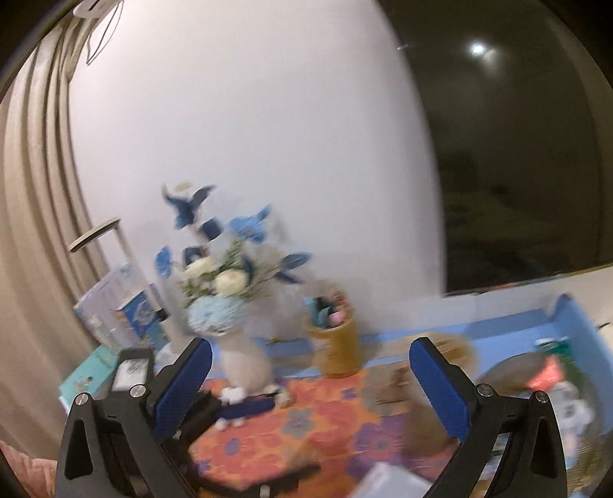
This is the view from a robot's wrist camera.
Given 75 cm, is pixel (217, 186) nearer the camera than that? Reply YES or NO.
YES.

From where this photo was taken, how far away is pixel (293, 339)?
That's 58.4 cm.

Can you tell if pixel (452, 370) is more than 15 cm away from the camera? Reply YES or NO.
NO.

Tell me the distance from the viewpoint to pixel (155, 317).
It's about 64.8 cm away.

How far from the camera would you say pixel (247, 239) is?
Around 38.7 cm.

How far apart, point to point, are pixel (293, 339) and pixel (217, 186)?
Estimated: 40.6 cm.

